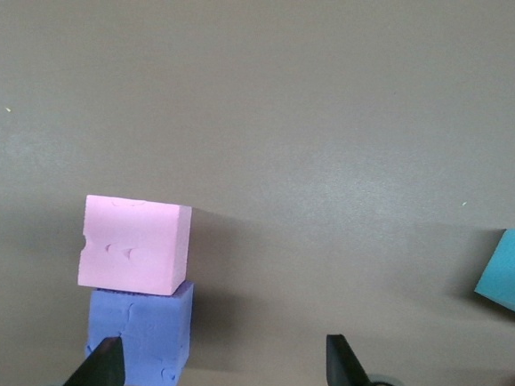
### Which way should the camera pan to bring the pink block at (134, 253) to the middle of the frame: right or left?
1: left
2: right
1

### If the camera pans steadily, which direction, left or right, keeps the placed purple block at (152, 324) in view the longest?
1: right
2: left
2

